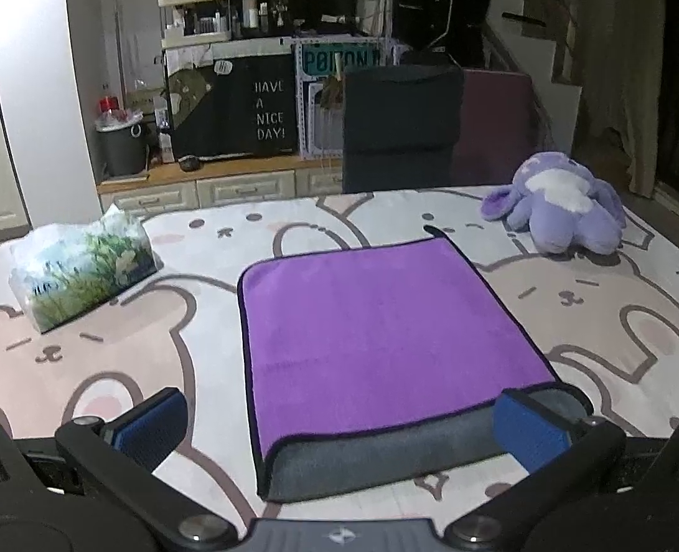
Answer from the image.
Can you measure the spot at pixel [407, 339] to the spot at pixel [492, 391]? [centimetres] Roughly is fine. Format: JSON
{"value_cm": 10}

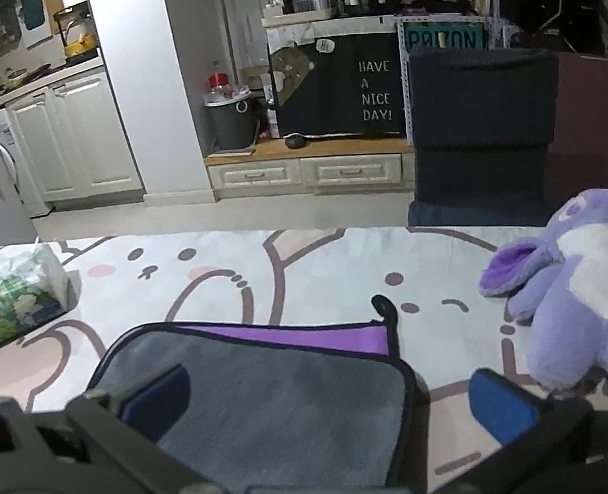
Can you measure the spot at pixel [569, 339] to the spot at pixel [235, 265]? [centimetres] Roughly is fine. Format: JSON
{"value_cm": 36}

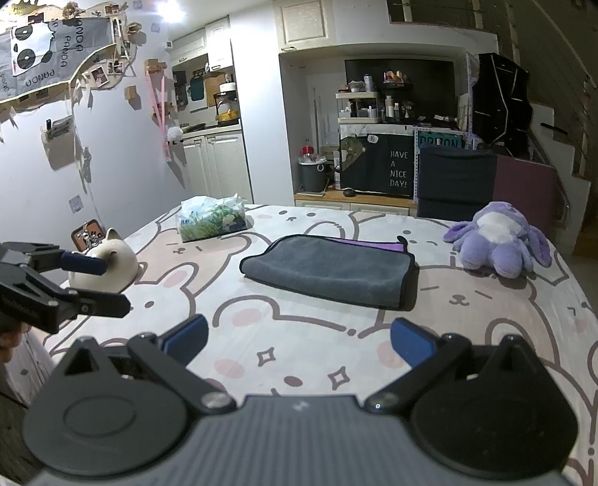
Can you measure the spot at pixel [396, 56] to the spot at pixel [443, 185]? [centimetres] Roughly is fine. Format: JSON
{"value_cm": 152}

